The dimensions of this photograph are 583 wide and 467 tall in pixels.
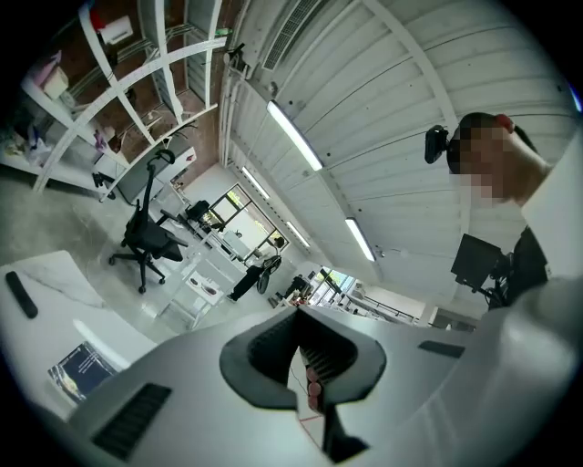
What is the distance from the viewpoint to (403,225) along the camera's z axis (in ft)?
5.740

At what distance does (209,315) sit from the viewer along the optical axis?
161.9 centimetres

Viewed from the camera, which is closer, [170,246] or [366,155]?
[170,246]

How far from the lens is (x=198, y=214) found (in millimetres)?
3563

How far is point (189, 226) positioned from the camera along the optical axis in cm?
347.1

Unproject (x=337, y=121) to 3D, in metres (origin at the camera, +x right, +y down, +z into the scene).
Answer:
(0.546, -1.406, 1.389)

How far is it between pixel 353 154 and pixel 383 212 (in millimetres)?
964

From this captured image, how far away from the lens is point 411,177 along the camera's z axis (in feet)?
4.205

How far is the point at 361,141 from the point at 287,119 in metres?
0.934

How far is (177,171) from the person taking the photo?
1.805 metres

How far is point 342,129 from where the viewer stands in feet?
4.670

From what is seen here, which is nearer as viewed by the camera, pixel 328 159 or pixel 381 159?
pixel 381 159

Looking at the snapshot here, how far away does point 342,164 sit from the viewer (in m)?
1.780

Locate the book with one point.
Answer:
[80, 370]

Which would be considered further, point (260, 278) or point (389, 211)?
point (260, 278)

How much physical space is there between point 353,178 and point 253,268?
7.214ft

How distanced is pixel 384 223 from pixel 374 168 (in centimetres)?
88.9

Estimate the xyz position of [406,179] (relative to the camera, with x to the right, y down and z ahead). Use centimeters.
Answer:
(137.5, -67.6, 133.2)
